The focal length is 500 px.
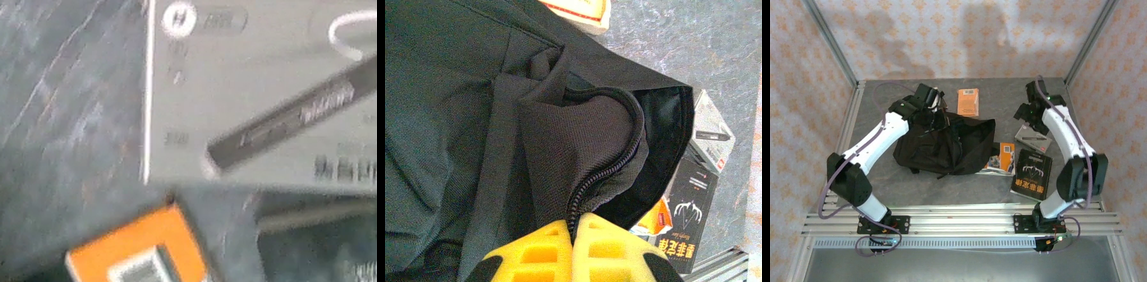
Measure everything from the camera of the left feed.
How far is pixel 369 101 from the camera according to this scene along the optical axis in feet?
0.675

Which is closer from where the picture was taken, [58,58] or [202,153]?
[202,153]

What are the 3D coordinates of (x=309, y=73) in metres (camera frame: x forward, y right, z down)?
(0.208, 0.051, -0.029)

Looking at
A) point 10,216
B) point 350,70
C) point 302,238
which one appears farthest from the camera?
point 10,216

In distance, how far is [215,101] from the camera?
21.6 centimetres

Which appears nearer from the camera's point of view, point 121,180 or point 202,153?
point 202,153

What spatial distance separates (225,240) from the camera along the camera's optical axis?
26.2 centimetres

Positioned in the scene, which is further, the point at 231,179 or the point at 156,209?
the point at 156,209

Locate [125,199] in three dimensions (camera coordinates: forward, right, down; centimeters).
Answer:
(26.5, -3.2, 3.0)

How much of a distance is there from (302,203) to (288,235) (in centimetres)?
2.1

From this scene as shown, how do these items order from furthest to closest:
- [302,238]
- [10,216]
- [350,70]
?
[10,216], [302,238], [350,70]

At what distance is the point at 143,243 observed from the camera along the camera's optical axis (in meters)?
0.258

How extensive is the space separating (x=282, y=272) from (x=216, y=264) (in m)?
0.037

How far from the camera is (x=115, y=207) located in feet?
0.874

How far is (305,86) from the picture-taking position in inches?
8.22

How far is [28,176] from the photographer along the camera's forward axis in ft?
0.885

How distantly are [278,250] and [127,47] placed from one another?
12.4cm

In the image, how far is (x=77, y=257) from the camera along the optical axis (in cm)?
26.4

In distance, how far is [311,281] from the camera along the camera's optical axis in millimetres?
243

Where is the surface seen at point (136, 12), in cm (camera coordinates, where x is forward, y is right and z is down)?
(25.0, -2.7, -6.6)

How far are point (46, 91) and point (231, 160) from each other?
10.8 centimetres

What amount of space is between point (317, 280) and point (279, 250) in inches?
0.89

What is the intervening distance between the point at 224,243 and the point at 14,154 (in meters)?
0.120
